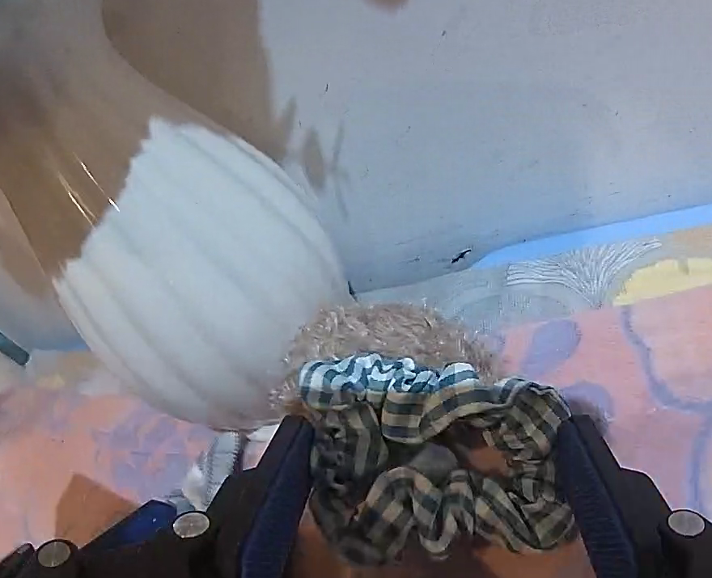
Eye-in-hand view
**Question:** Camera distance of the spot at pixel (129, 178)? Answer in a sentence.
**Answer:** Measured from the camera, the spot at pixel (129, 178) is 12 centimeters away.

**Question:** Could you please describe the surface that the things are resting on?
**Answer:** A colourful patterned cloth

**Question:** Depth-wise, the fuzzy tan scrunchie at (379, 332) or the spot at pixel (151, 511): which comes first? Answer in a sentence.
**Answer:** Looking at the fuzzy tan scrunchie at (379, 332) and the spot at pixel (151, 511), the camera sits closer to the fuzzy tan scrunchie at (379, 332).

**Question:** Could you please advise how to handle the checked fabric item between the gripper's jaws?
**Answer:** Grip the soft fabric gently

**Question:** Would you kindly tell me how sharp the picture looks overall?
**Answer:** The picture is somewhat soft, with fine details a little blurred.

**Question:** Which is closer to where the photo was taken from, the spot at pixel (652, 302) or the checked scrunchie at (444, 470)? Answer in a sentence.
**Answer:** Of the spot at pixel (652, 302) and the checked scrunchie at (444, 470), the shallower in depth is the checked scrunchie at (444, 470).

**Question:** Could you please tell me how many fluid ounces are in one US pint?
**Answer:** 16 US fluid ounces

